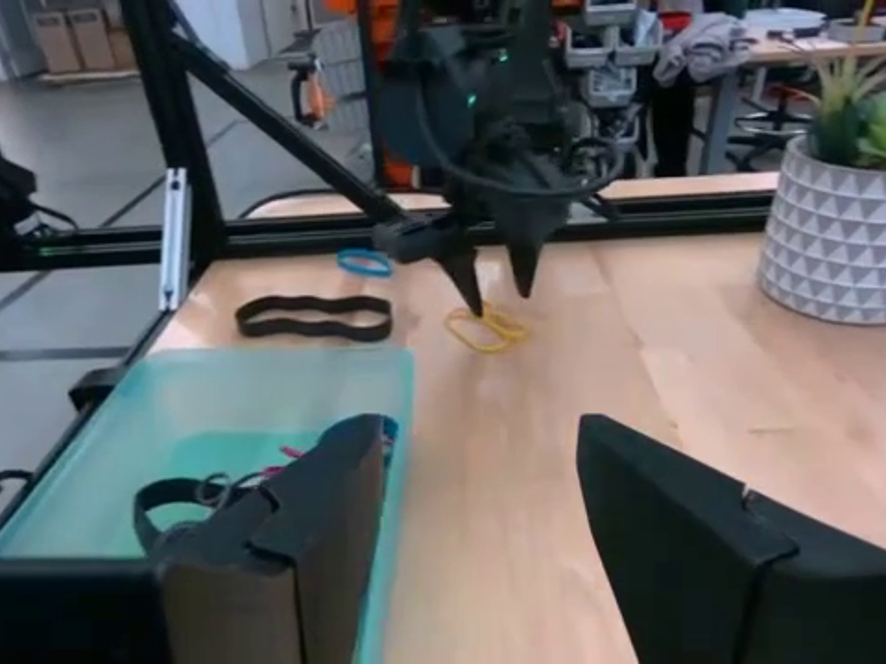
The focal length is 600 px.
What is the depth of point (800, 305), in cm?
49.7
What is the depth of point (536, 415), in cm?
42.0
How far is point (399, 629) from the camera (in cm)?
29.5
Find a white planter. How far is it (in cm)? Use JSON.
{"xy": [866, 224], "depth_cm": 43.8}
